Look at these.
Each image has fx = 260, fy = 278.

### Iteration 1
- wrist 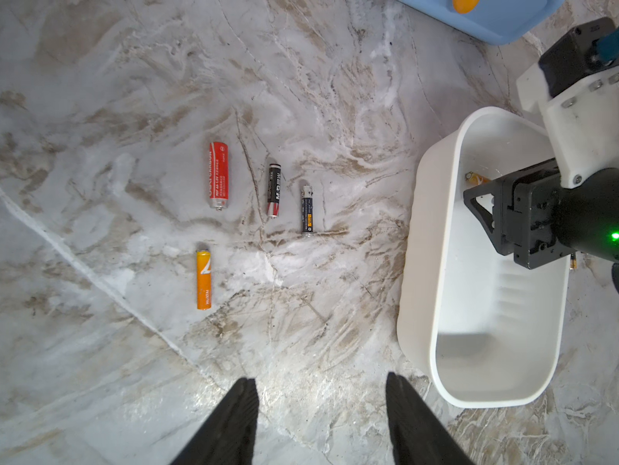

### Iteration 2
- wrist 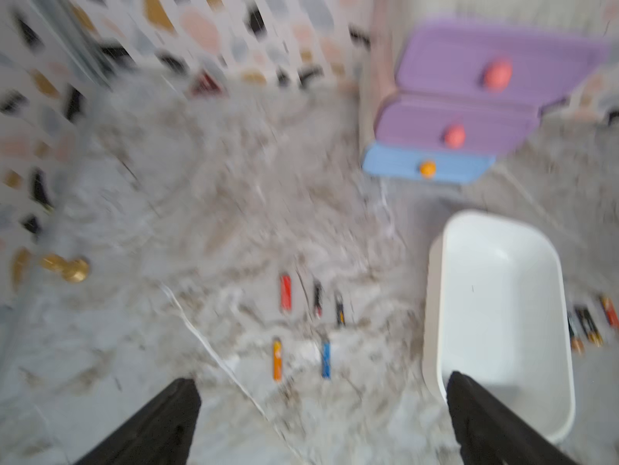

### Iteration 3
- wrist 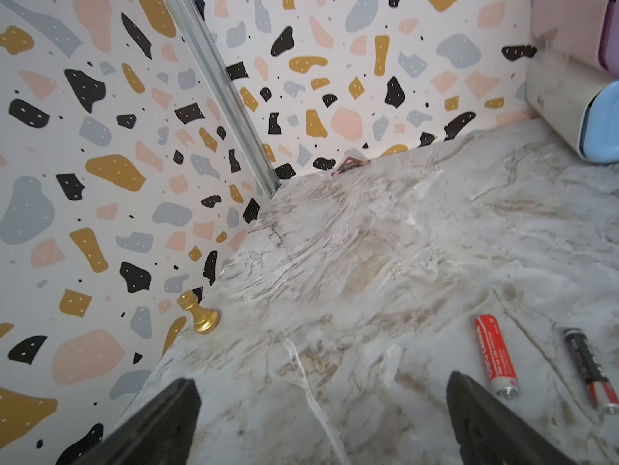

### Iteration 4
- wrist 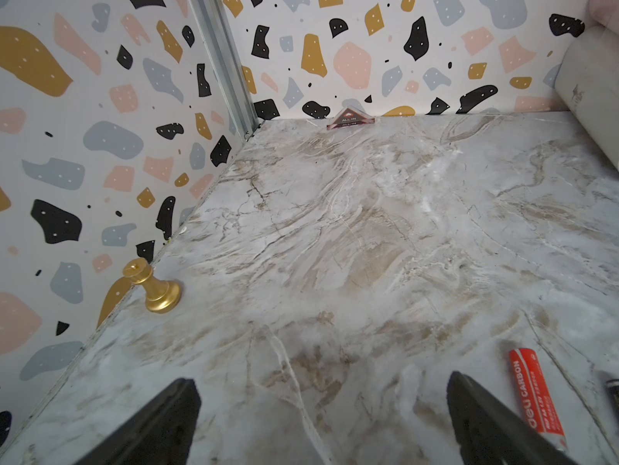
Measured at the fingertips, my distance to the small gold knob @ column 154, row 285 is 18.8 centimeters.
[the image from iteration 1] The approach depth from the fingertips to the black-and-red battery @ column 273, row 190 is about 15.4 centimeters.
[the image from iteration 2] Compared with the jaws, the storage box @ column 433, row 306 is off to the right.
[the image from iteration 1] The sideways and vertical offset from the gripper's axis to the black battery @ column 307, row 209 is 1.4 centimeters left and 0.7 centimeters up.
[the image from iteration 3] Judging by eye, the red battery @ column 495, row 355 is 16.1 centimeters from the camera.
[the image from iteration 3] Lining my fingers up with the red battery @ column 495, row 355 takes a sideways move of 10.7 centimeters right.
